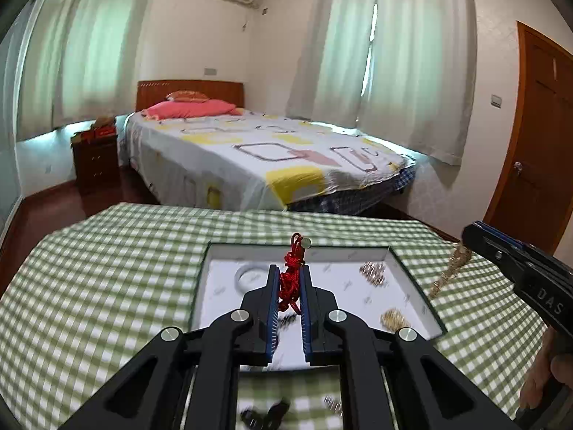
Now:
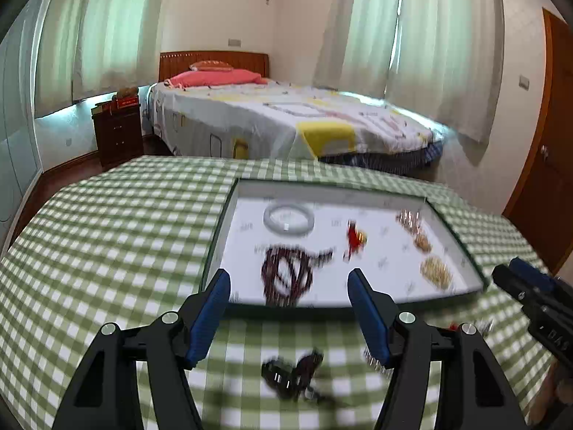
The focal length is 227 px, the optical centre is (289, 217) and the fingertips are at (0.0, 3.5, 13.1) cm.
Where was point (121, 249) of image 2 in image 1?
[110, 311]
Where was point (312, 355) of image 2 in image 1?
[281, 404]
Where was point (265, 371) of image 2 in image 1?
[243, 418]
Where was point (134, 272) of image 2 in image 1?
[125, 335]
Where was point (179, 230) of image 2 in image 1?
[160, 295]
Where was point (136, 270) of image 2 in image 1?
[127, 333]
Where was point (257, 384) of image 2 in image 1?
[237, 427]
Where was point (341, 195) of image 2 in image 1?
[306, 253]
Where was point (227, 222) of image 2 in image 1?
[202, 286]
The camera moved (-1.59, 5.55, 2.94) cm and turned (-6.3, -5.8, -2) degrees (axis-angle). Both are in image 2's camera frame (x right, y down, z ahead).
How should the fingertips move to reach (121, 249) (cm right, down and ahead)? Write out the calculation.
Same point in image 1: (110, 311)
Lens distortion: too large to triangulate
Estimated depth ≈ 22.3 cm
Right of the camera ≈ -21.1 cm
Down from the camera ≈ 4.1 cm
From the fingertips = (right, down, depth) - fingertips = (-21.1, 4.1, 22.3) - (0.0, 3.5, 13.1) = (-21.1, 0.6, 9.2) cm
Between the fingers? no
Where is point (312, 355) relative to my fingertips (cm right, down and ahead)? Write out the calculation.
Same point in image 1: (281, 404)
Lens distortion: too large to triangulate
Estimated depth ≈ 15.9 cm
Right of the camera ≈ 1.9 cm
Down from the camera ≈ 11.3 cm
From the fingertips = (right, down, depth) - fingertips = (1.9, 11.3, 15.9) - (0.0, 3.5, 13.1) = (1.9, 7.8, 2.8) cm
Between the fingers? no
